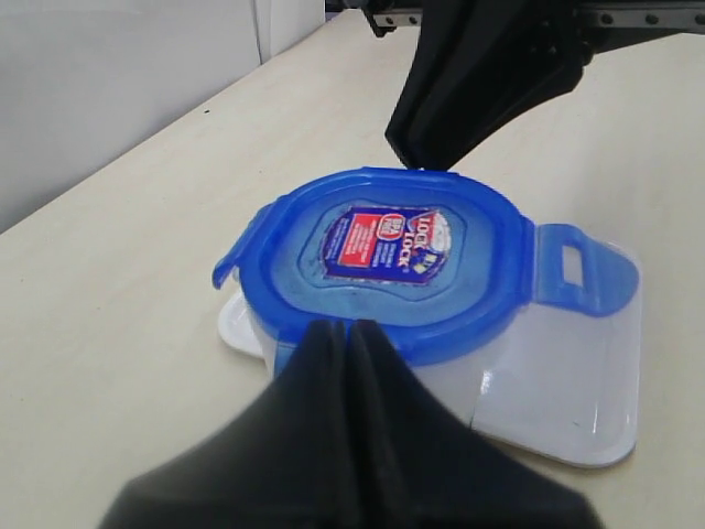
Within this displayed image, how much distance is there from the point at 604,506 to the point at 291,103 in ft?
1.762

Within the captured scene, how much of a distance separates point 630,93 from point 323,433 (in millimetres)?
658

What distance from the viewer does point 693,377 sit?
320mm

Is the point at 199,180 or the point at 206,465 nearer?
the point at 206,465

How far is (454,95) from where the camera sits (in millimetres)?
191

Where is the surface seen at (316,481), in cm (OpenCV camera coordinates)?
(-0.4, 2.7, 6.1)

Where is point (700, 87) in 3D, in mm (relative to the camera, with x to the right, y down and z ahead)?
(391, -169, 612)

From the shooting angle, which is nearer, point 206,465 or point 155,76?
point 206,465

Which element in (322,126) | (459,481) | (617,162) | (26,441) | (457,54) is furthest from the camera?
(322,126)

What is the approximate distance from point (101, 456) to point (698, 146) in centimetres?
55.4

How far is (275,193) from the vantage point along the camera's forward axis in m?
0.510

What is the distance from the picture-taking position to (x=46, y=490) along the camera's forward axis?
0.293m

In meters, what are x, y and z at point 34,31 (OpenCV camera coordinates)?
(-0.280, -0.184, 0.485)

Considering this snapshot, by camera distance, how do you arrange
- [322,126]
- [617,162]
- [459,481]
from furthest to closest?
[322,126] > [617,162] > [459,481]

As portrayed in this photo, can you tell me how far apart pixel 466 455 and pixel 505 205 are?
0.117 meters

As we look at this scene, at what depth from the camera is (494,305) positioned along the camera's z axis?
0.141m

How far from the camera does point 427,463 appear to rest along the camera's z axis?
6.5cm

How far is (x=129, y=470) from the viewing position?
11.79 inches

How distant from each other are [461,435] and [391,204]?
0.118m

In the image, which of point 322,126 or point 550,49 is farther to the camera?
point 322,126

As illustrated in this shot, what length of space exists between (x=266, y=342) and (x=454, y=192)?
0.266 ft

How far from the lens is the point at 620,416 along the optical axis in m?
0.301

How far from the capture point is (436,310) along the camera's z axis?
143 millimetres
